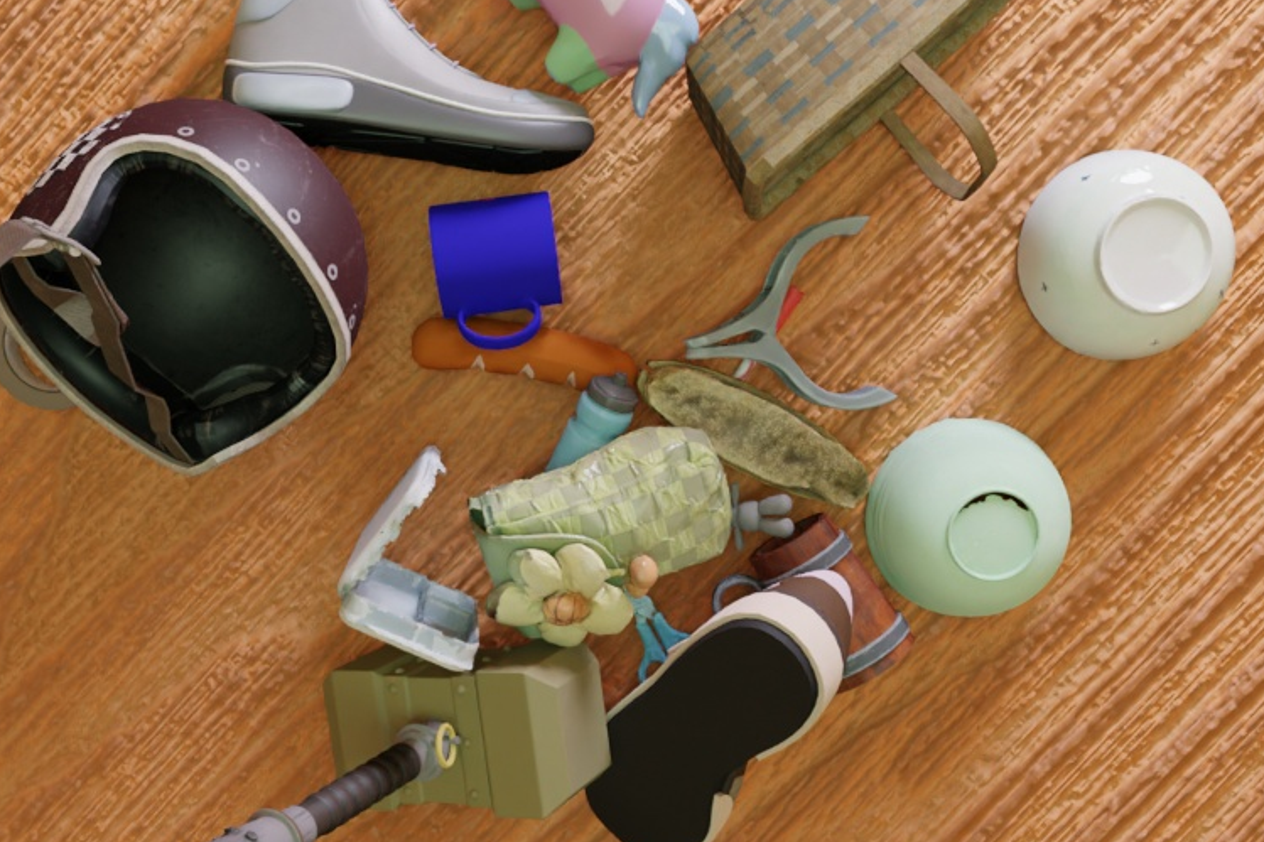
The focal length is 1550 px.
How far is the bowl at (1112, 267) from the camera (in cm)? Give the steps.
Edge pixels: (1015, 253), (1237, 253)
True size ≈ 15.8 cm
Size in pixels = 1237 − 1015 = 222 px
Distance from the camera = focal length × true size / size in pixels = 1550 × 15.8 / 222 = 110.3 cm
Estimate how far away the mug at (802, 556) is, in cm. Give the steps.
Edge pixels: (760, 545), (877, 676)
True size ≈ 12.7 cm
Size in pixels = √((877 − 760)² + (676 − 545)²) = 176 px
Distance from the camera = focal length × true size / size in pixels = 1550 × 12.7 / 176 = 111.8 cm
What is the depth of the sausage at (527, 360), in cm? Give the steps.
Edge pixels: (411, 338), (639, 367)
True size ≈ 16.5 cm
Size in pixels = √((639 − 411)² + (367 − 338)²) = 230 px
Distance from the camera = focal length × true size / size in pixels = 1550 × 16.5 / 230 = 111.2 cm
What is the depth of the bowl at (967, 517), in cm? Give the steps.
Edge pixels: (863, 517), (1072, 517)
True size ≈ 15.0 cm
Size in pixels = 1072 − 863 = 209 px
Distance from the camera = focal length × true size / size in pixels = 1550 × 15.0 / 209 = 111.2 cm
